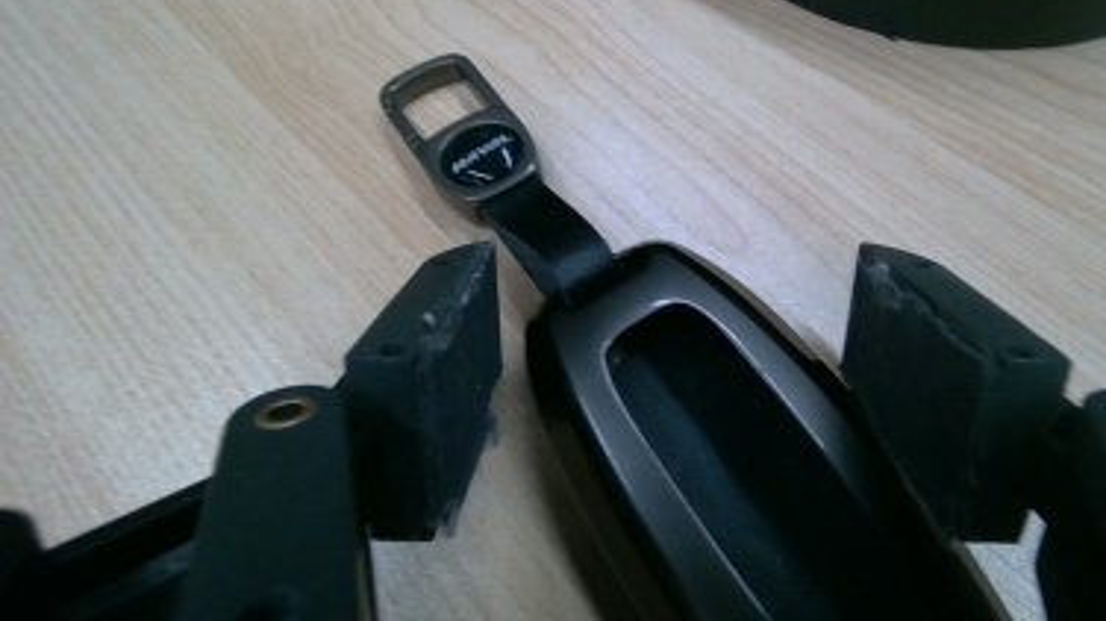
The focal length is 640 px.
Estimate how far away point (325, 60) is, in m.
0.14
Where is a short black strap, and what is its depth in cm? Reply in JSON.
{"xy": [566, 257], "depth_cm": 9.1}
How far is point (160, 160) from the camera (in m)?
0.13
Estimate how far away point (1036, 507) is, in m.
0.07
